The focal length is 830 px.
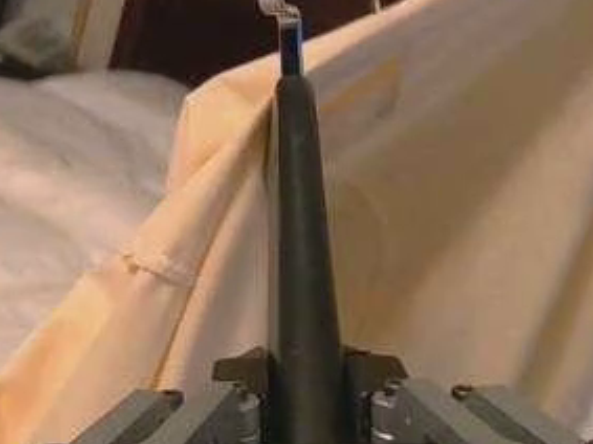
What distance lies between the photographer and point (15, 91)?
69.58 inches

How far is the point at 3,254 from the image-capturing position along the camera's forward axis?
106.1 cm

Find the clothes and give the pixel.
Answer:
(524, 151)

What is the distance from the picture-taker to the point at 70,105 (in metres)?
1.777

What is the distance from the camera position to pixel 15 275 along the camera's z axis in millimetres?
1019

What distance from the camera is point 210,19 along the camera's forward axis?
7.511 feet

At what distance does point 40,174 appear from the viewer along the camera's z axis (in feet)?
4.254

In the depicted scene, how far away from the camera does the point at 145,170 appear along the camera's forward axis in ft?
4.912
